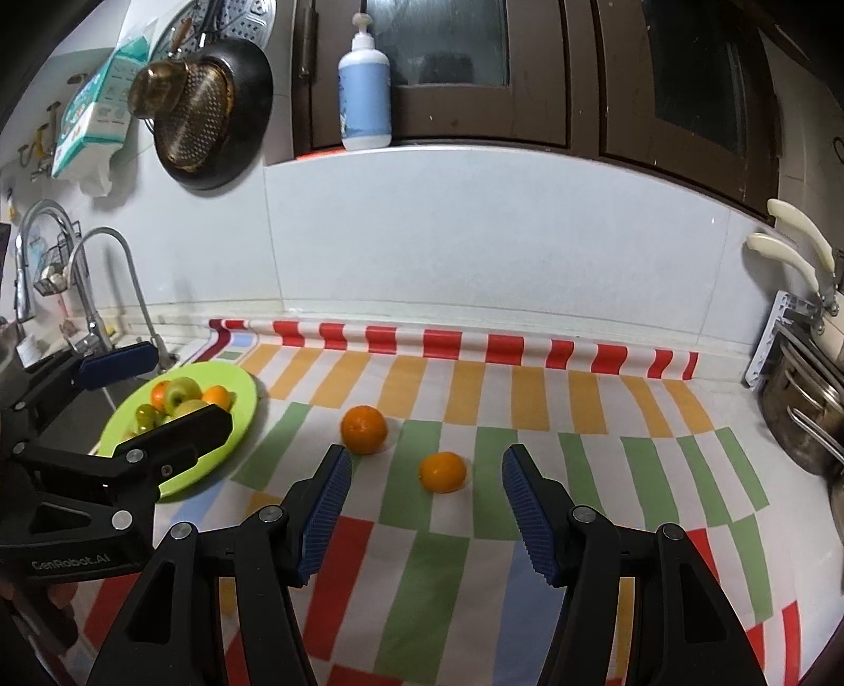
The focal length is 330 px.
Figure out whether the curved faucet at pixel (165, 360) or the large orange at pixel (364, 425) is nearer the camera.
It's the large orange.
